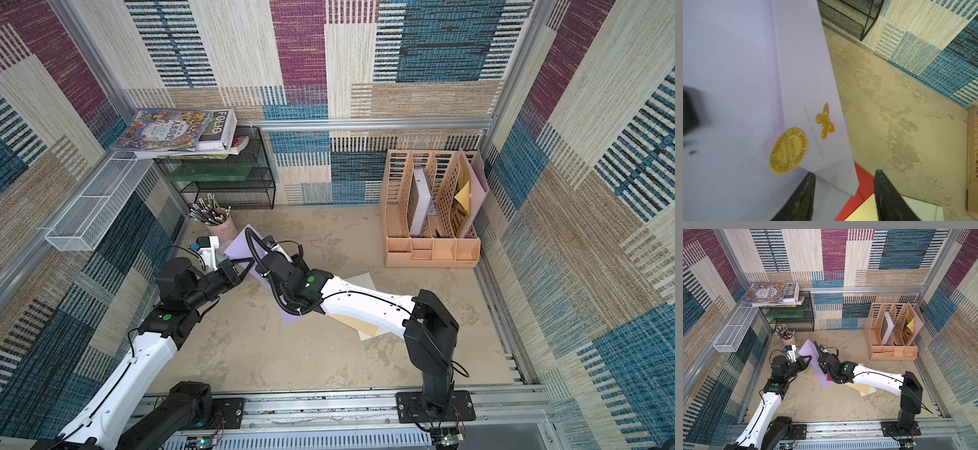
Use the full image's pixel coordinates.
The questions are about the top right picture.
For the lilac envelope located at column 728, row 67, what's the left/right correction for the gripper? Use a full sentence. The arm's lateral step to align the jaws with the lilac envelope located at column 728, row 67 is 5.5cm left.
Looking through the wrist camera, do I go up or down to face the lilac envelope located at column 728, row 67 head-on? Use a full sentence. Judging by the wrist camera, the tool tip reaches alignment with the lilac envelope located at column 728, row 67 by moving up.
